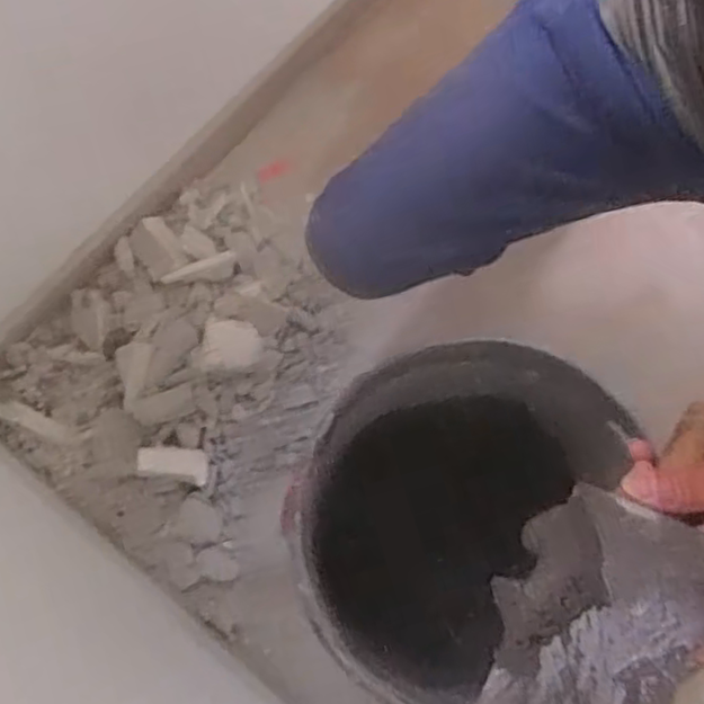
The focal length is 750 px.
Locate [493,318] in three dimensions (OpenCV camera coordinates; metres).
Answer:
(0.199, -0.047, 1.058)

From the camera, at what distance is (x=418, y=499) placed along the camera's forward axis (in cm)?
75.9

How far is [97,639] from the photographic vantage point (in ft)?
2.42

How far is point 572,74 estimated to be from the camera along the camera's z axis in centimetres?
55.5

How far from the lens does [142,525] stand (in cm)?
93.7

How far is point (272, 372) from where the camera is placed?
3.197 ft

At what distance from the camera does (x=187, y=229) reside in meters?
1.01

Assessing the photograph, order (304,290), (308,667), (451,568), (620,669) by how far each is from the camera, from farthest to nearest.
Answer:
1. (304,290)
2. (308,667)
3. (451,568)
4. (620,669)

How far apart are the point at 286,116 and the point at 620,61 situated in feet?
2.12

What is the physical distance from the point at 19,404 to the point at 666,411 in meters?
0.85

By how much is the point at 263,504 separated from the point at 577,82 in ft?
2.03

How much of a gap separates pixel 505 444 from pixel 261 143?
0.59m

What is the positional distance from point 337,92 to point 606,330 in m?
0.52

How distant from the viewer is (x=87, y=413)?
3.126 ft

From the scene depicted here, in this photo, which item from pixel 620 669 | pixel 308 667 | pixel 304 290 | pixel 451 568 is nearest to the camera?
pixel 620 669

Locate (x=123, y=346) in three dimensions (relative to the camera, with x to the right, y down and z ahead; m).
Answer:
(-0.291, -0.007, 0.957)

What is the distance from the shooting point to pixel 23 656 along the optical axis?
0.70 m

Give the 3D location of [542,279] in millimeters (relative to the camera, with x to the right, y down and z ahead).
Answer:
(267, -101, 1058)

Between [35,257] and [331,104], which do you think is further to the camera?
[331,104]

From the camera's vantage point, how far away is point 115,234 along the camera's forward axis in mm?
1001

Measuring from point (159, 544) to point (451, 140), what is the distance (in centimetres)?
61.4

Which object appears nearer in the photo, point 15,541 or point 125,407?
point 15,541

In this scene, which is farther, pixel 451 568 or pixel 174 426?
pixel 174 426
